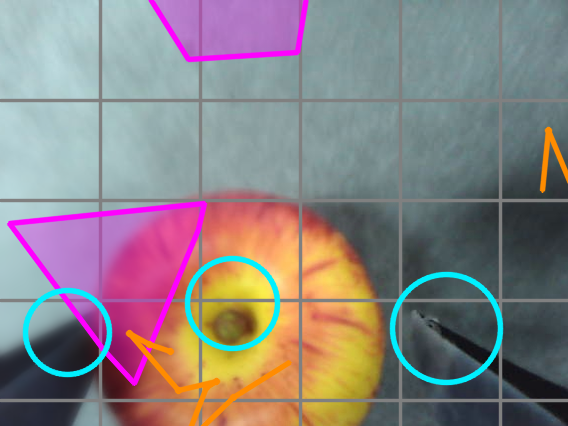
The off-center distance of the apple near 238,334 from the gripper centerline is 6 mm to the left.
